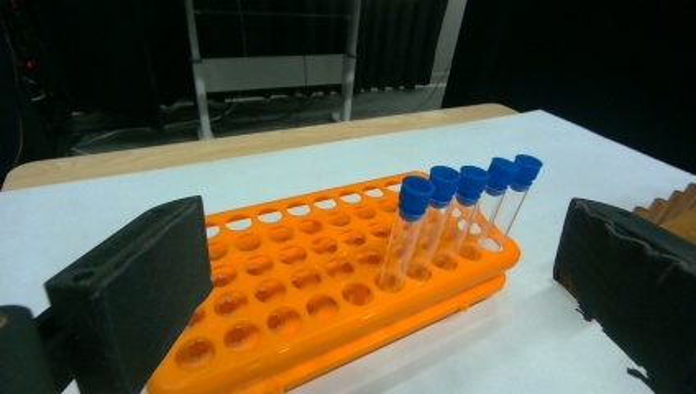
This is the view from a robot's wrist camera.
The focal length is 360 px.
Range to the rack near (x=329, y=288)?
211 mm.
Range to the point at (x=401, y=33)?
2411 mm.
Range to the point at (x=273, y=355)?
175 mm.
